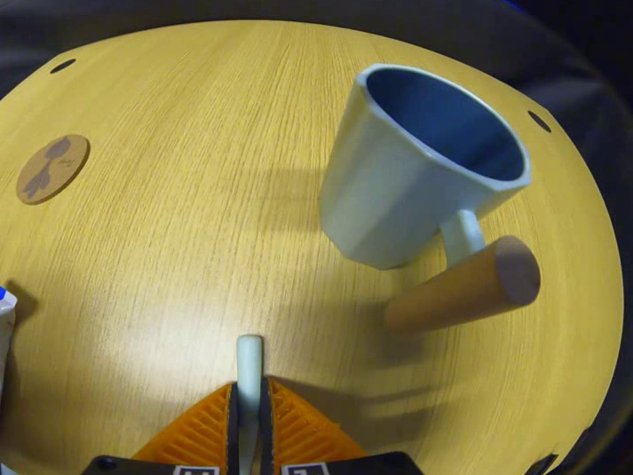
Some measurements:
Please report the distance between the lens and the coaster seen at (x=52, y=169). 15.6 centimeters.
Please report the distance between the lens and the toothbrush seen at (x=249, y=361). 12.9 centimeters.
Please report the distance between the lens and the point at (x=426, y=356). 15.5 centimeters.
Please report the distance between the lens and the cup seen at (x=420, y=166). 8.5 centimeters.
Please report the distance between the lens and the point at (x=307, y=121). 22.0 centimeters.
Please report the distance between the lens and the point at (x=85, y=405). 9.8 centimeters.
